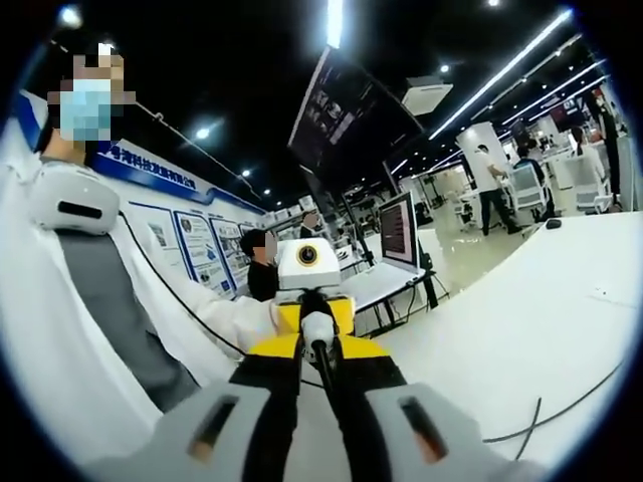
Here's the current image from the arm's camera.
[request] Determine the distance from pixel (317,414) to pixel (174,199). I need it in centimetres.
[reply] About 234.4 centimetres.
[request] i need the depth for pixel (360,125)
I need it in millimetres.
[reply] 550 millimetres or so.
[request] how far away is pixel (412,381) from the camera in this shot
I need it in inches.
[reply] Depth: 13.7 inches.
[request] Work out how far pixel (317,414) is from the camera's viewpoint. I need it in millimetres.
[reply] Depth: 254 millimetres.
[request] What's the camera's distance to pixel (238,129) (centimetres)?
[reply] Maybe 243.3 centimetres.
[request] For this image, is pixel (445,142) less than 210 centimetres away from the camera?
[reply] no
